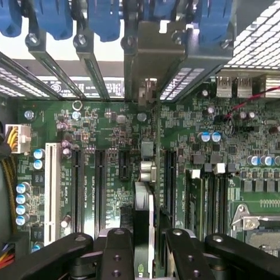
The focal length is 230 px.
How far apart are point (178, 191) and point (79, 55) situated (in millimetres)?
148

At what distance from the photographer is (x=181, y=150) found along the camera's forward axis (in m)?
0.21

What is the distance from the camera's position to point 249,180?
0.21 meters

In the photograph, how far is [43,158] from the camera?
198 mm

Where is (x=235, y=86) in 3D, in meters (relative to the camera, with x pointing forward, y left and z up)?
(0.199, -0.082, 0.046)

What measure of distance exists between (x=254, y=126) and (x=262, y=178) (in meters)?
0.05

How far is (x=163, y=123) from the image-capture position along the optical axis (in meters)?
0.21

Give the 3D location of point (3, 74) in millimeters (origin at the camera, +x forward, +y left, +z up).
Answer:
(128, 78, 37)

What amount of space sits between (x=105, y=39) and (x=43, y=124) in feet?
0.43

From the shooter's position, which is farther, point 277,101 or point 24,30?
point 277,101

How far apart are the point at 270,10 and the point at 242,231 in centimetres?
18.1

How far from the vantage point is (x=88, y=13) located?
0.09 metres

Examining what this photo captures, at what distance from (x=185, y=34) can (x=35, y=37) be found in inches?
2.52

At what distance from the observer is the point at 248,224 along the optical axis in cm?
20.7

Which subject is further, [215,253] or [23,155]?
[23,155]

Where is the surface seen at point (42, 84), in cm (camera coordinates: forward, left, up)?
(15.3, 6.6, 3.8)

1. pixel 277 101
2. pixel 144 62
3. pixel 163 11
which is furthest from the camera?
pixel 277 101

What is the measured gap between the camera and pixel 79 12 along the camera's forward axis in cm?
9.2

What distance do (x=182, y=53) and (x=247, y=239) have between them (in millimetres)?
184

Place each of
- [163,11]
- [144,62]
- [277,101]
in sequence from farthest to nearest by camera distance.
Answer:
[277,101] > [144,62] > [163,11]

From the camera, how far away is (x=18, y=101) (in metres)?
0.20

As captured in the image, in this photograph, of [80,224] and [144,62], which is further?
[80,224]

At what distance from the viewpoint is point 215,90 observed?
0.20 meters
